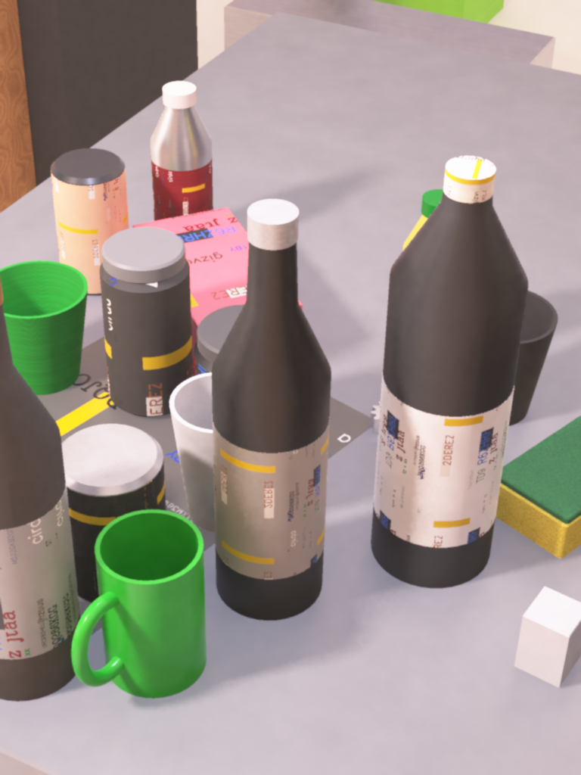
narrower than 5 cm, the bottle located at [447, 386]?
no

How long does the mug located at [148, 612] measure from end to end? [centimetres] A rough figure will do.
about 12 cm

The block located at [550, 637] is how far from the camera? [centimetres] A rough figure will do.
about 88 cm

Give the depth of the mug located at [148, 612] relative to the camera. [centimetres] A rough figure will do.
about 84 cm

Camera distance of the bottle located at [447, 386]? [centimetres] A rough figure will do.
about 87 cm

